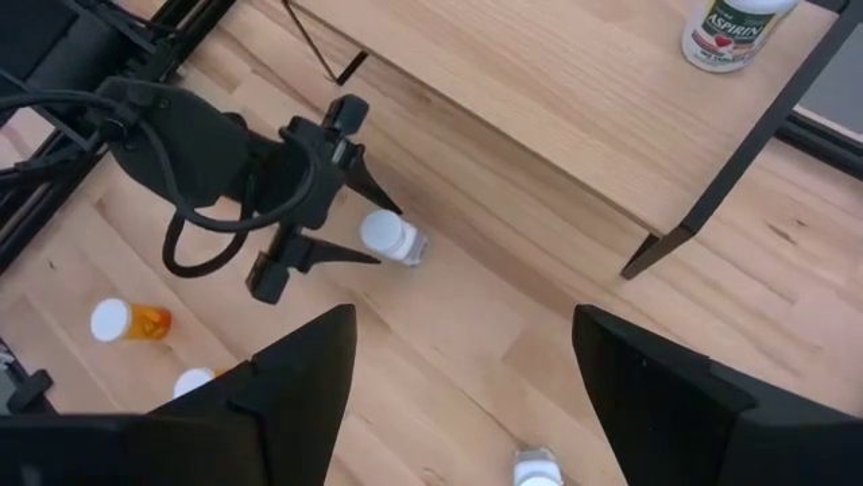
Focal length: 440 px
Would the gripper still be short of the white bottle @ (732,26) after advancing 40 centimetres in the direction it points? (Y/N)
N
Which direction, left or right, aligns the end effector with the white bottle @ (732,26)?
That's right.
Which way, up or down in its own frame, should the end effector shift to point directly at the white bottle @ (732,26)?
It's up.
